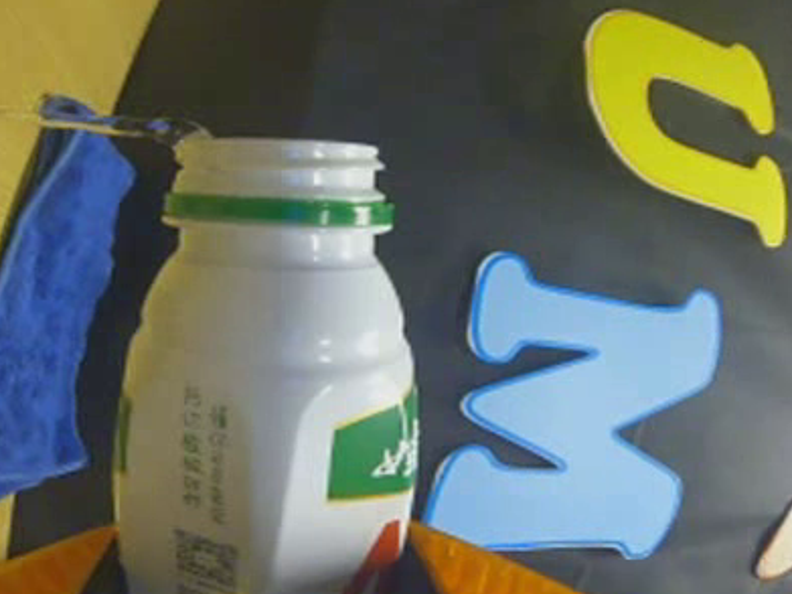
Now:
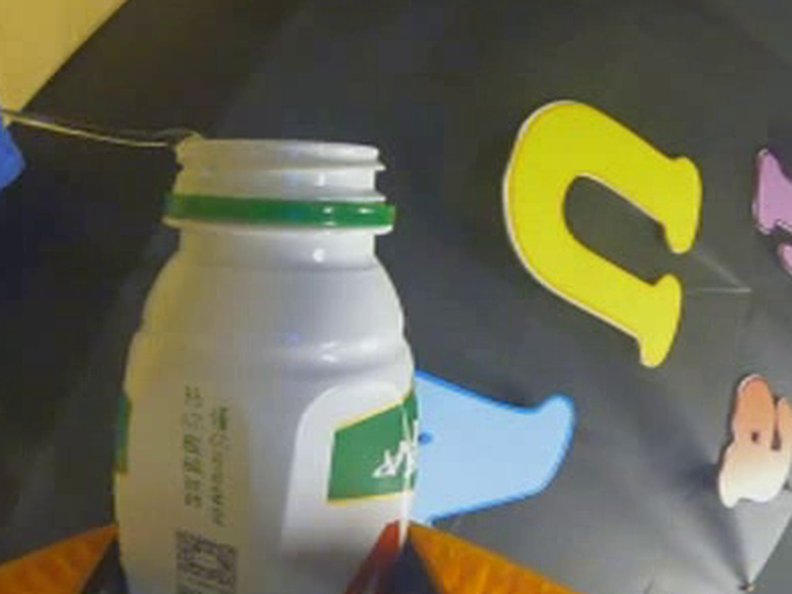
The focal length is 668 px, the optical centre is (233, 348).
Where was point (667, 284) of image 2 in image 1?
[764, 166]
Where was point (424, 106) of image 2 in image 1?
[486, 40]
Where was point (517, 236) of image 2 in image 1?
[618, 145]
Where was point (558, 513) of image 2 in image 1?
[730, 406]
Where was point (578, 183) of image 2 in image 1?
[654, 85]
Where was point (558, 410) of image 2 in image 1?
[703, 304]
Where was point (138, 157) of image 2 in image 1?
hidden
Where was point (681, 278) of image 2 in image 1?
[775, 157]
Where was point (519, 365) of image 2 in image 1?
[657, 267]
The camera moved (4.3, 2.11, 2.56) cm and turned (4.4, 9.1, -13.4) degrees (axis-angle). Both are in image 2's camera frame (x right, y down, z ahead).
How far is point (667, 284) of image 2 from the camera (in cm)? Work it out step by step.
Match in image 1: (764, 166)
Lens distortion: too large to triangulate
Estimated depth: about 57.8 cm
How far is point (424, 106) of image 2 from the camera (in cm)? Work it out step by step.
Match in image 1: (486, 40)
Lens distortion: too large to triangulate
Estimated depth: about 58.4 cm
